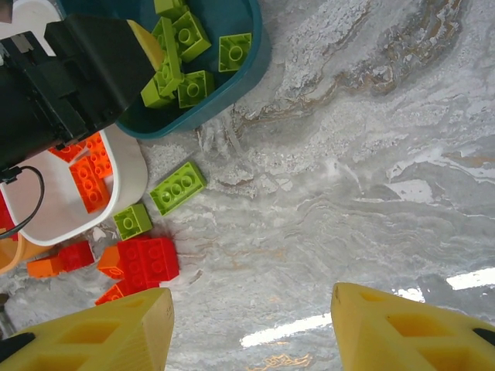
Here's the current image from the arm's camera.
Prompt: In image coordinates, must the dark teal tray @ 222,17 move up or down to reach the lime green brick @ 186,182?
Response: down

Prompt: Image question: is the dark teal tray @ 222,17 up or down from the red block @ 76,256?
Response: up

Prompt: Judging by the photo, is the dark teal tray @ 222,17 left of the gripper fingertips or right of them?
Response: left

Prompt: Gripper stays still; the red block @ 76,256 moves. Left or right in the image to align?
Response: right

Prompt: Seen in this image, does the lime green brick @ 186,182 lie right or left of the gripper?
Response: left

